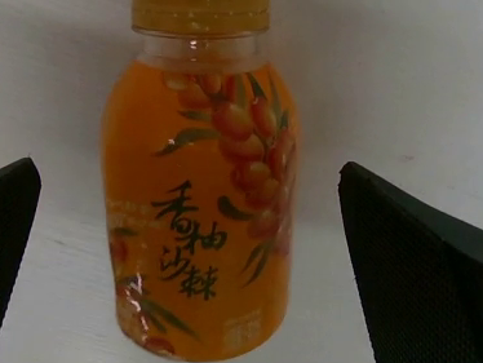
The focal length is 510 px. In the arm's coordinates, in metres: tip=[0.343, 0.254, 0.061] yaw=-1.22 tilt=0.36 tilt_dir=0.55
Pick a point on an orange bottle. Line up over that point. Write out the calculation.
Orange bottle: pixel (199, 158)
Where the gripper would land: (188, 167)
Error right in the picture ≈ 0.004 m
Error up in the picture ≈ 0.012 m
Picture right, in the arm's axes = (cos(yaw), sin(yaw)) = (cos(-1.22), sin(-1.22)) = (0.344, -0.939)
Picture up, in the arm's axes = (-sin(yaw), cos(yaw)) = (0.939, 0.344)
Move = error right × picture right + error up × picture up = 0.004 × (0.344, -0.939) + 0.012 × (0.939, 0.344) = (0.013, 0.000) m
Goal = tip + move = (0.343, 0.254) + (0.013, 0.000) = (0.356, 0.254) m
Distance to move = √(0.013² + 0.000²) = 0.013 m
Lined up already (within 0.02 m)? 0.013 < 0.02, so yes
